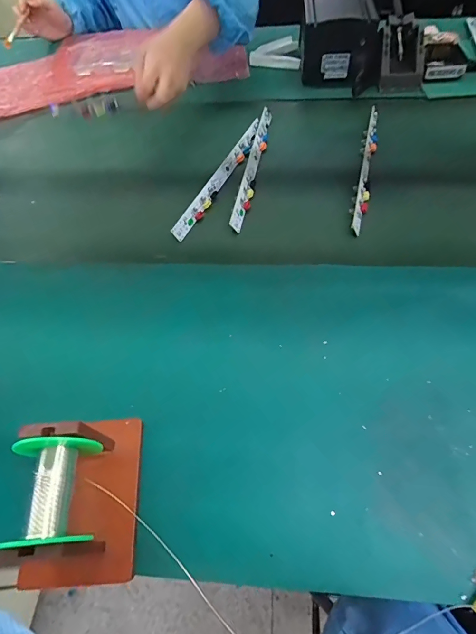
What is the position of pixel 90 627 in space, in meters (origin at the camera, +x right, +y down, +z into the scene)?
(-0.342, 0.721, 0.850)

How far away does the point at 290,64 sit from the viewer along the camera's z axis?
76.1cm

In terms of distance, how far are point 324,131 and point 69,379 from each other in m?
0.61

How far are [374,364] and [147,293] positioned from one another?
1.027 ft

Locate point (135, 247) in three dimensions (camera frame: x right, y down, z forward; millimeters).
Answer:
(-147, -101, 528)

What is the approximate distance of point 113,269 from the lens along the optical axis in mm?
529

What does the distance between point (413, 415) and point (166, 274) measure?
0.35 meters

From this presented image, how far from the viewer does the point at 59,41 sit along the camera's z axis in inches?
35.56

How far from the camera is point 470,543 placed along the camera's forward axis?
31.6 cm

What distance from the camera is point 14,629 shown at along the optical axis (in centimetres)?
23.0

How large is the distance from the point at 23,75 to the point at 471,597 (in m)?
1.14

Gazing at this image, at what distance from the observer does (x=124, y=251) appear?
53.0 cm

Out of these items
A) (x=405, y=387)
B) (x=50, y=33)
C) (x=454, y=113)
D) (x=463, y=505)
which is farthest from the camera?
(x=50, y=33)

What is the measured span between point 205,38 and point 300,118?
0.746 feet

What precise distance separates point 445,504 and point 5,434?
1.583 feet

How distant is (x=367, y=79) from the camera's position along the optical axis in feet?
2.24

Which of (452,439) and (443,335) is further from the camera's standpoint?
(443,335)

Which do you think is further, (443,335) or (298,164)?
(298,164)

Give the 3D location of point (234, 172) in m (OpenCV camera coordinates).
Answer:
(-0.005, -0.230, 0.583)

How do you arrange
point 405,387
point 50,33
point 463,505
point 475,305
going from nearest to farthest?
point 463,505 < point 405,387 < point 475,305 < point 50,33

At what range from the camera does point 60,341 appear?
19.84 inches

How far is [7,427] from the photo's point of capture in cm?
44.6

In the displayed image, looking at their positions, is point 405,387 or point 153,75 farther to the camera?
point 153,75
